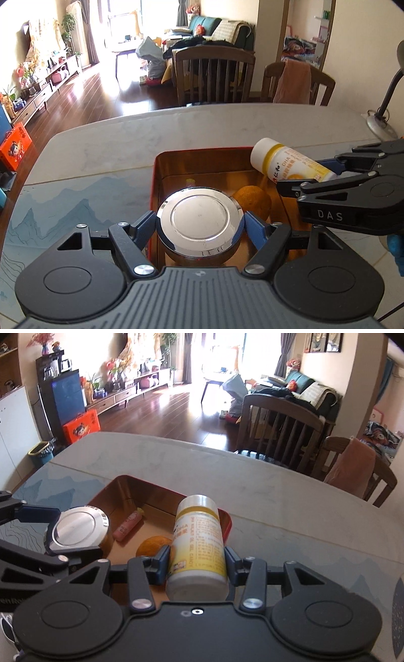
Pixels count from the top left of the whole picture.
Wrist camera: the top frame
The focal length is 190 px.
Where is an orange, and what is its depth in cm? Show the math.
Pixel: (252, 200)
Edges: (235, 191), (271, 208)
Size in pixels = √((271 − 235)² + (208 − 191)²) = 40 px
Actual size ≈ 4.8 cm
Distance from the camera = focal length × actual size ÷ size in pixels = 190 × 4.8 ÷ 40 = 22.8 cm
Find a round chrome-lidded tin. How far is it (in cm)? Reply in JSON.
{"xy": [199, 219], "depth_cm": 13.9}
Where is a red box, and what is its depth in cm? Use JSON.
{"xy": [154, 192], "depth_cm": 21.6}
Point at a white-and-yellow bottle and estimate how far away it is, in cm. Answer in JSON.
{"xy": [285, 165], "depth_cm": 18.5}
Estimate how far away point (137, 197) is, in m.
0.277
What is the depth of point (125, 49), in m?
2.341
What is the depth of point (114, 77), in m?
2.750
